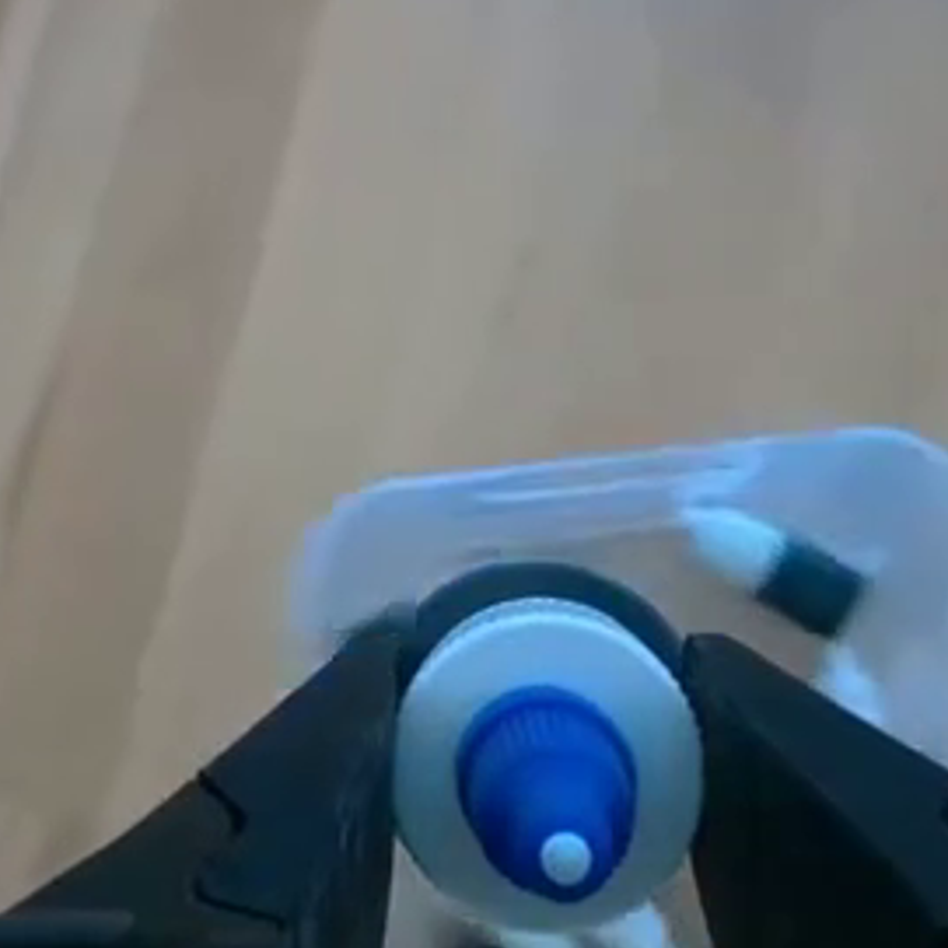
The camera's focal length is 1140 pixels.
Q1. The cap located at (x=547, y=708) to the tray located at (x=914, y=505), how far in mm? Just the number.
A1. 240

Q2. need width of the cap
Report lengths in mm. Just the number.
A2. 15

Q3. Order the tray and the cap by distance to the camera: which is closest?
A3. cap

